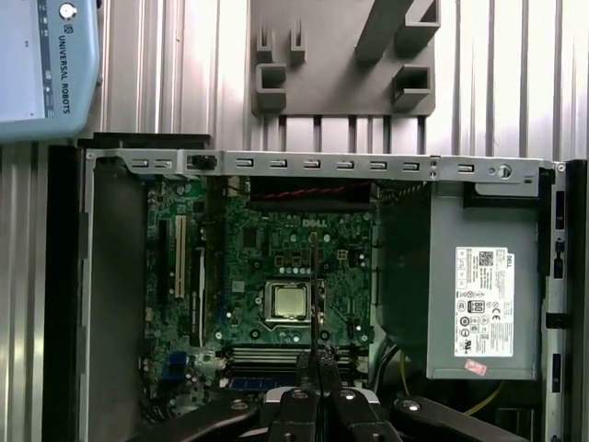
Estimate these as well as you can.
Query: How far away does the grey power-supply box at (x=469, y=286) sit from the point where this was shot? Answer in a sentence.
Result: Relative to the camera, the grey power-supply box at (x=469, y=286) sits at a depth of 26 cm.
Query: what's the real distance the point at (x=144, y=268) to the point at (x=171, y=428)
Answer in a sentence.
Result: The actual distance between the point at (x=144, y=268) and the point at (x=171, y=428) is close to 33 cm.
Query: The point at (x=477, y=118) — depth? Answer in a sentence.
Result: The point at (x=477, y=118) is at a depth of 42 cm.
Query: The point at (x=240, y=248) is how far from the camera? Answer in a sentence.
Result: The point at (x=240, y=248) lies at roughly 40 cm from the camera.
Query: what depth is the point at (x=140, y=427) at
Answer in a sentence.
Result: Relative to the camera, the point at (x=140, y=427) sits at a depth of 38 cm.
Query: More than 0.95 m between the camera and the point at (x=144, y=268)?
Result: no
